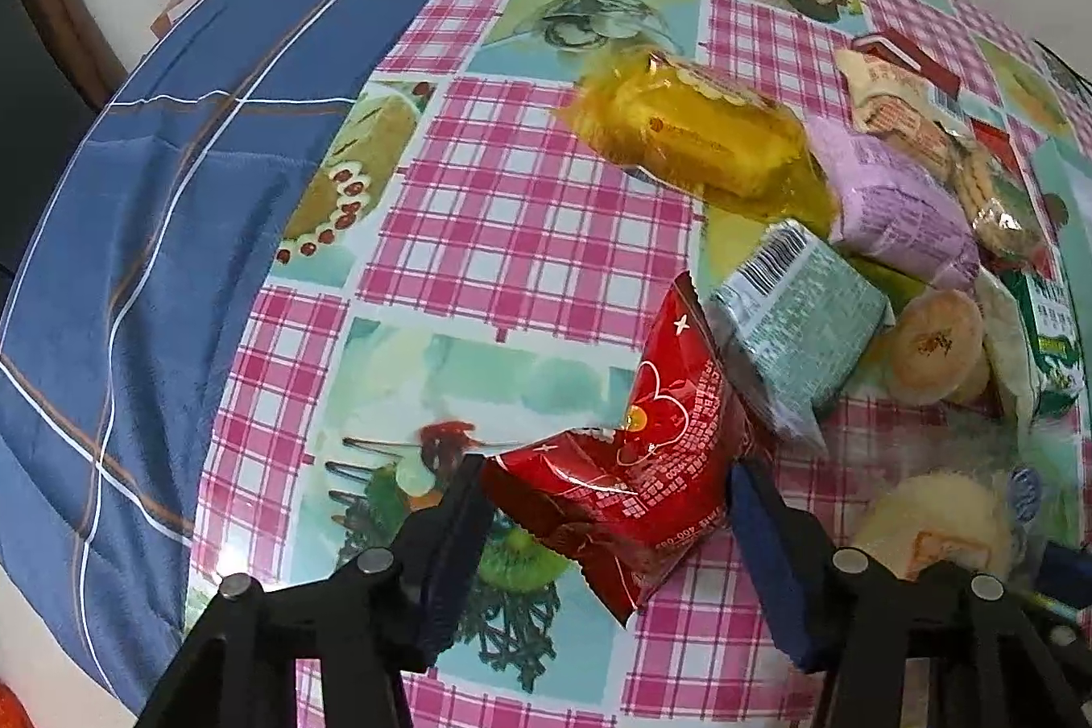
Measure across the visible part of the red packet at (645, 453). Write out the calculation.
Physical span ≈ 6.2 cm
Edge pixels: (551, 548), (723, 376)
Apparent span = √((723 - 551)² + (548 - 376)²) = 243 px
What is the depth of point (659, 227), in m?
0.191
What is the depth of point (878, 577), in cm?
6.9
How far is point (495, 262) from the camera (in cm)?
18.0
